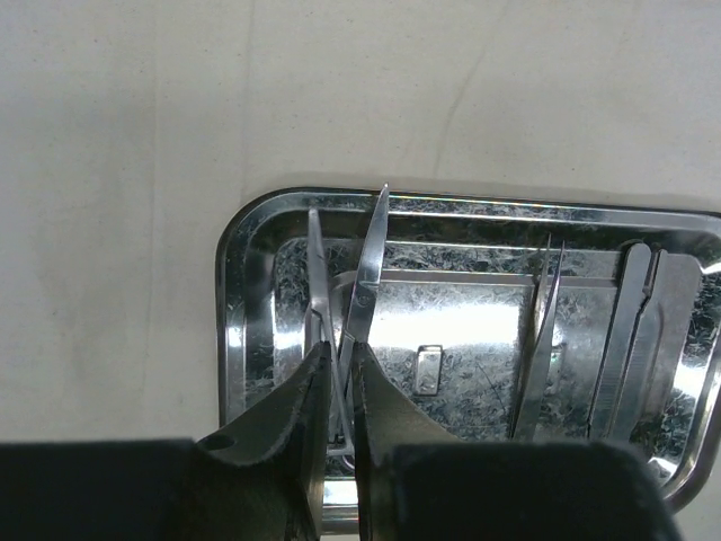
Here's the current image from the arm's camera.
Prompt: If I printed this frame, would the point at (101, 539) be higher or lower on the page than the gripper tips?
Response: lower

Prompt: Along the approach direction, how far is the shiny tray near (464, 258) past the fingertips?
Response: 5 centimetres

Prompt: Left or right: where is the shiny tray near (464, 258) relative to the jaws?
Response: right

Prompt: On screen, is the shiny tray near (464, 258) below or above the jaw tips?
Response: above

